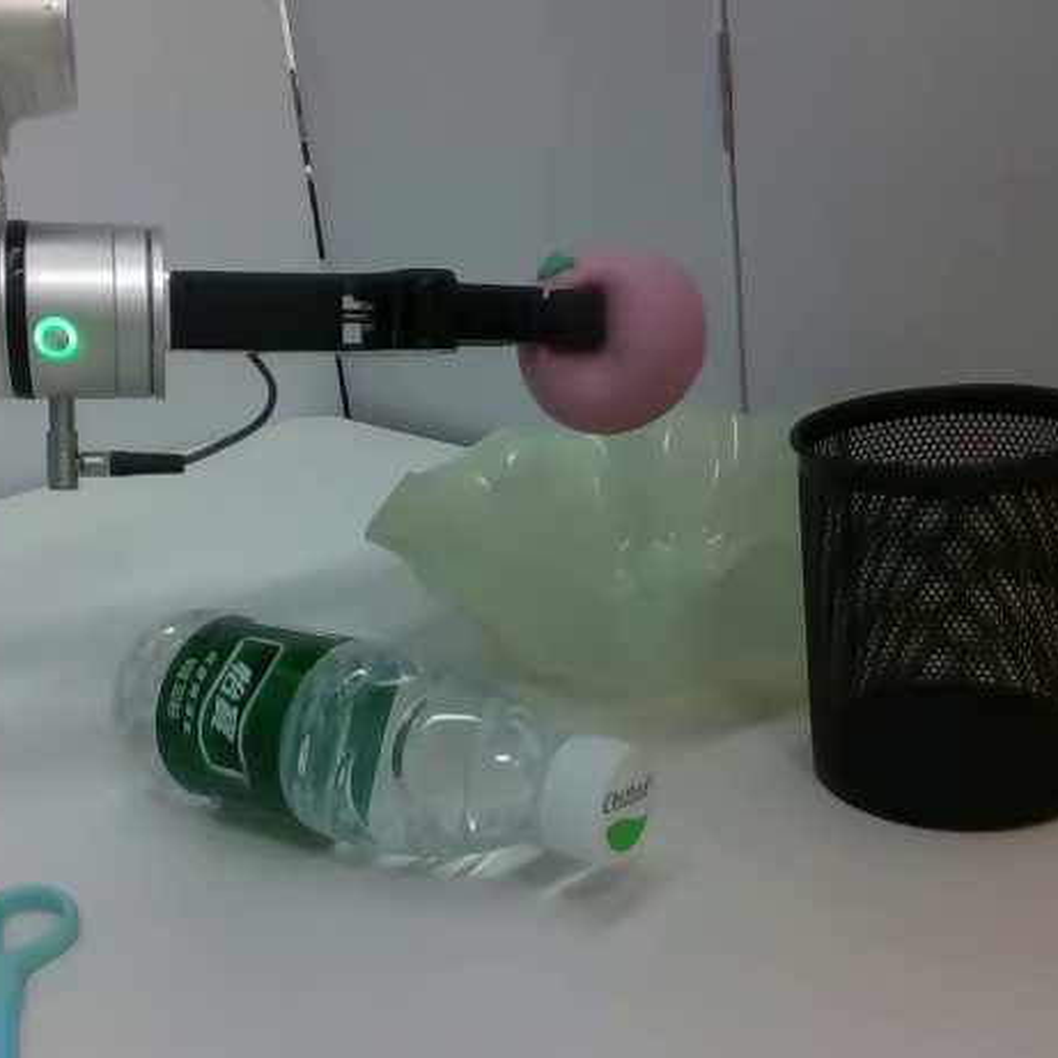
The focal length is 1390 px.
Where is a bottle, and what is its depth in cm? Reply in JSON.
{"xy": [338, 735], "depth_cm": 38.2}
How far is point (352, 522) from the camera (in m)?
0.72
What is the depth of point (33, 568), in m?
0.72
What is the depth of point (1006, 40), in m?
0.47
